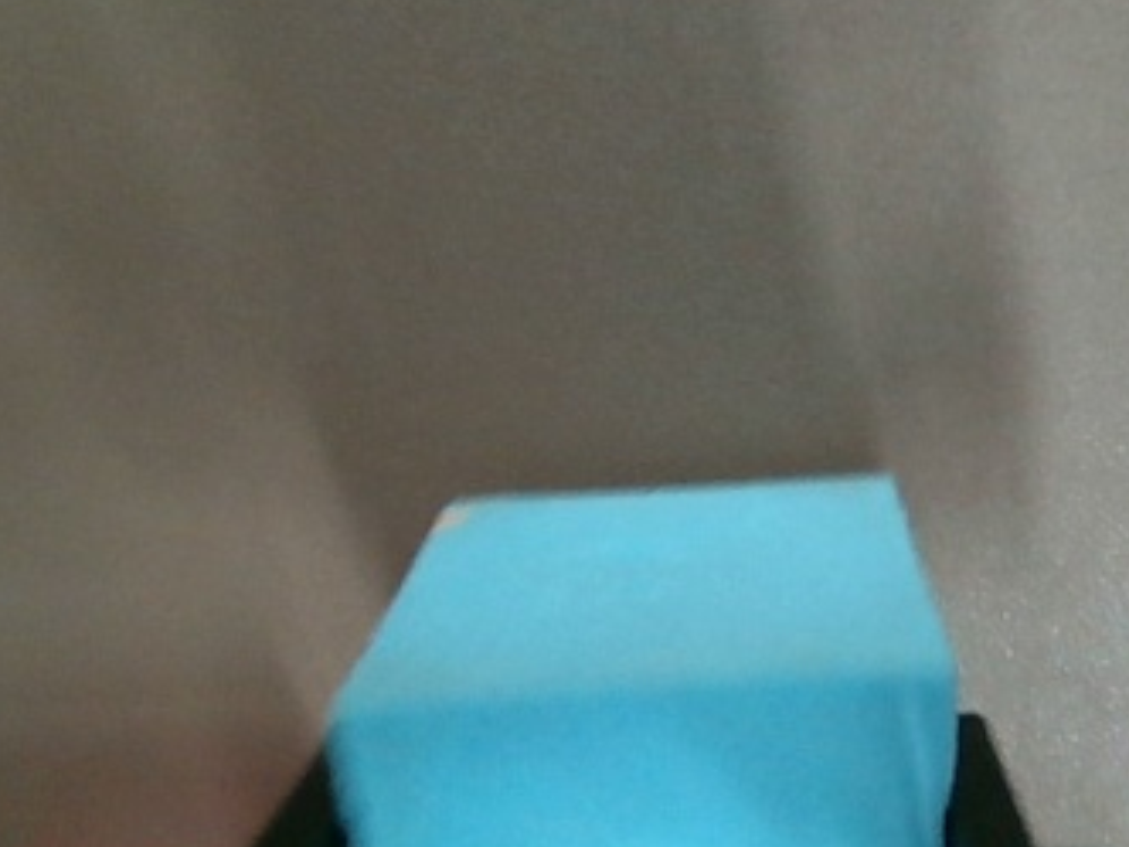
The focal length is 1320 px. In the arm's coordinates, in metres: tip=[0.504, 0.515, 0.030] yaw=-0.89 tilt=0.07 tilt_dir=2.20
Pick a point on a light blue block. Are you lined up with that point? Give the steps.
Light blue block: at (647, 773)
Going straight down, the gripper lands at: (662, 763)
Gap right in the picture ≈ 0.002 m
Gap up in the picture ≈ 0.012 m
Picture right, in the arm's axes = (cos(yaw), sin(yaw)) = (cos(-0.89), sin(-0.89)) = (0.629, -0.777)
Picture up, in the arm's axes = (-sin(yaw), cos(yaw)) = (0.777, 0.629)
Move = gap right · picture right + gap up · picture up = 0.002 · (0.629, -0.777) + 0.012 · (0.777, 0.629) = (0.011, 0.006) m
Target = tip + move = (0.504, 0.515) + (0.011, 0.006) = (0.515, 0.521) m
Distance to move = √(0.011² + 0.006²) = 0.013 m
Lined up (within 0.02 m)? 0.013 < 0.02, so yes
